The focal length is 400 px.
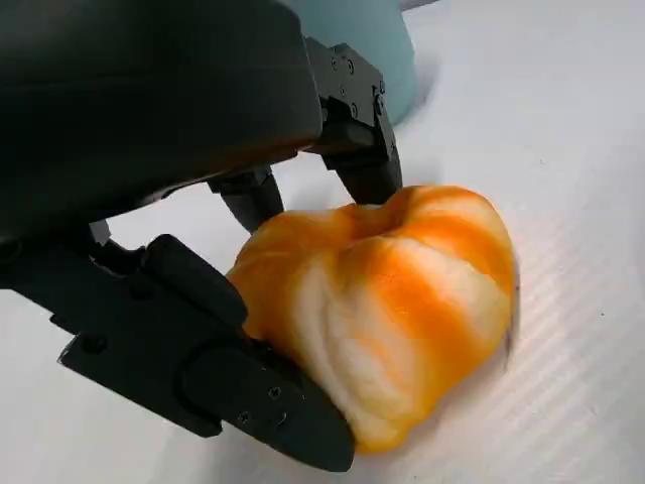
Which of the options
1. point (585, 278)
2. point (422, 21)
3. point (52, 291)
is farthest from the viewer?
point (422, 21)

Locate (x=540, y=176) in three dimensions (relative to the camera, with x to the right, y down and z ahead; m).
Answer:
(0.082, -0.026, 0.153)

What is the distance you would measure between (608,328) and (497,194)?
6.6cm

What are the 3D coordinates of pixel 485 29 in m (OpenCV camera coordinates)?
(0.100, -0.136, 0.249)

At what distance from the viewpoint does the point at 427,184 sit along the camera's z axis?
0.182 metres

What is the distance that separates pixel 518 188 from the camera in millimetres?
155

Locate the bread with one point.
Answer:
(404, 292)

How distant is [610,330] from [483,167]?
0.085m

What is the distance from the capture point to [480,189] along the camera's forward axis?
0.165m

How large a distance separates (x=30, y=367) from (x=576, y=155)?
33.1 centimetres

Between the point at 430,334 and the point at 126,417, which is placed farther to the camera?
the point at 126,417

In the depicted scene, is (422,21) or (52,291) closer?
(52,291)

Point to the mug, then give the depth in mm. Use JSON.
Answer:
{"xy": [373, 40], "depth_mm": 181}

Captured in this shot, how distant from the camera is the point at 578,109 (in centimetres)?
16.6

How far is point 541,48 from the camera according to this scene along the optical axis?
20.7cm

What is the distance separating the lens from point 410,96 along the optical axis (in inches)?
8.59

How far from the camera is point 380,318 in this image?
0.322 ft

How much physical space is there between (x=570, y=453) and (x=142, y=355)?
0.337 feet

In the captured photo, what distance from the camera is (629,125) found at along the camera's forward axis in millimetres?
148
